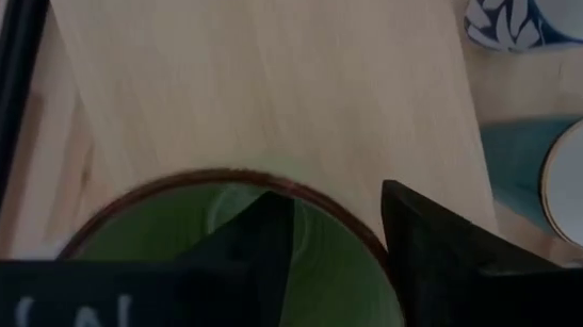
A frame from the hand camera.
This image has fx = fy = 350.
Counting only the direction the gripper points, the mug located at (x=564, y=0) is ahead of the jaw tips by 5.7 in.
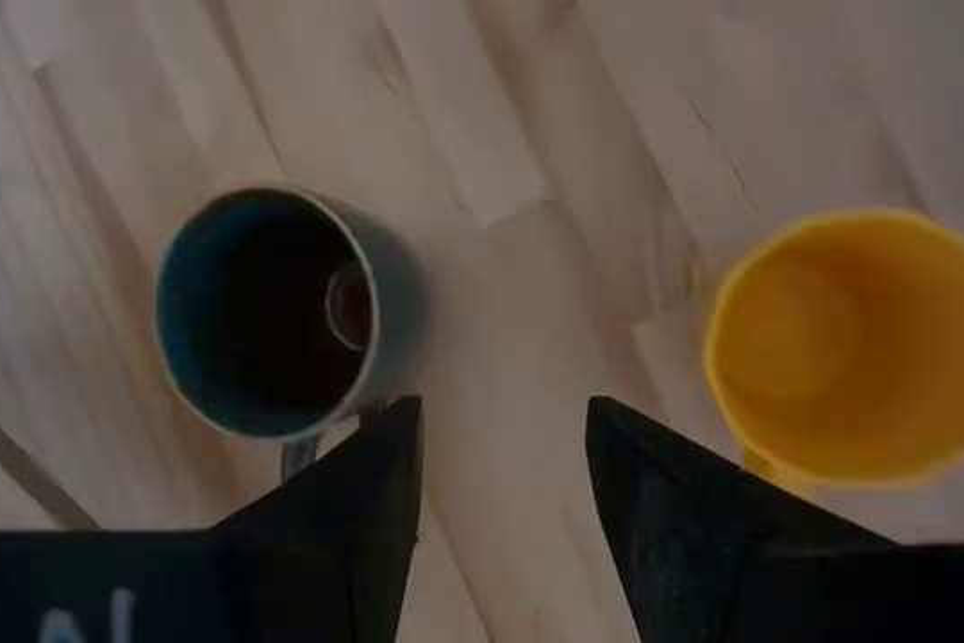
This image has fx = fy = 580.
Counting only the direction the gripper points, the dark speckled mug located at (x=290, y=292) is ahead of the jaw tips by 7.4 in.
